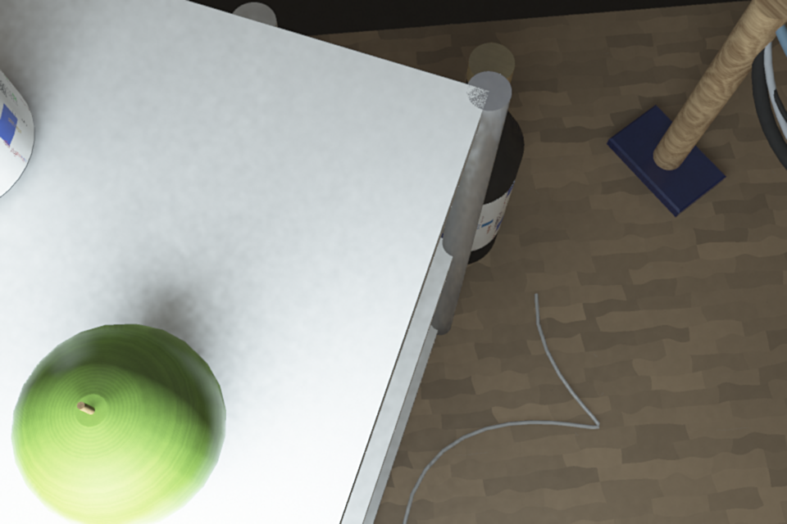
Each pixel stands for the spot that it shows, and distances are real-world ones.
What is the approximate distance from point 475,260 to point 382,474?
0.726 ft

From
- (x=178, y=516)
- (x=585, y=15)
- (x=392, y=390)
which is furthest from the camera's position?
(x=585, y=15)

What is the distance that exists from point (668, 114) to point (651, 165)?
73 mm

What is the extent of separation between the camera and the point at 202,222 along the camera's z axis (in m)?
0.379

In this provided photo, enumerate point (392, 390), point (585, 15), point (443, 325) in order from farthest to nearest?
point (585, 15)
point (443, 325)
point (392, 390)

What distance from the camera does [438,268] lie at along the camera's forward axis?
0.591 m

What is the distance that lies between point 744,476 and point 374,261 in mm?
541

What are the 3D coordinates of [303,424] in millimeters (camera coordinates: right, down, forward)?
(-37, 67, 351)

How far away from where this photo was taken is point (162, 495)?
29.2 centimetres

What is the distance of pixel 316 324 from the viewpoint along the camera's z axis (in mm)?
364

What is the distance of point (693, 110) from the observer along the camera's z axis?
0.743 meters

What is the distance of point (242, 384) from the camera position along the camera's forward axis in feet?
1.168

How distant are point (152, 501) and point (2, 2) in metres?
0.266

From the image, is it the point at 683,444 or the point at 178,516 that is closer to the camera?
the point at 178,516

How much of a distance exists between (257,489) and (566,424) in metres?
0.485

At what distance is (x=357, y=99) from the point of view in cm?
39.9

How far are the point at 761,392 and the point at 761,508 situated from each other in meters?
0.104

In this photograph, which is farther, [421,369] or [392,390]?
[421,369]

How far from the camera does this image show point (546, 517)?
0.752 m

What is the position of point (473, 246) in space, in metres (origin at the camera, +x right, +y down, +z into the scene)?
(0.073, -0.015, 0.778)

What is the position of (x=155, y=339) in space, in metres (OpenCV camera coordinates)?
(-0.085, 0.028, 0.306)

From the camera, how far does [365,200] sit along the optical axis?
383mm
